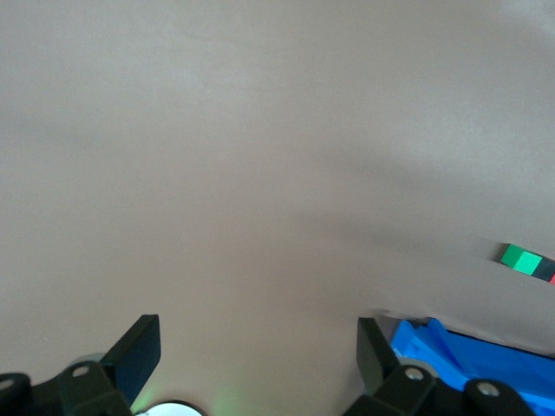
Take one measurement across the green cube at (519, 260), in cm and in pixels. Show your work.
Real size: about 3.5 cm
Edge pixels: (516, 270), (524, 250)
Size in pixels = sqrt((524 - 516)^2 + (270 - 250)^2) = 22 px
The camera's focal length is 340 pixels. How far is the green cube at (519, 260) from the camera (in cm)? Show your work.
Depth = focal length * real size / size in pixels = 340 * 3.5 / 22 = 54.1 cm
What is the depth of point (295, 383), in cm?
64.5
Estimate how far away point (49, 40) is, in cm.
48.6
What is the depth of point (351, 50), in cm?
48.4
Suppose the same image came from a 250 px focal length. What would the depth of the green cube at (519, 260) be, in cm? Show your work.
Depth = focal length * real size / size in pixels = 250 * 3.5 / 22 = 39.8 cm
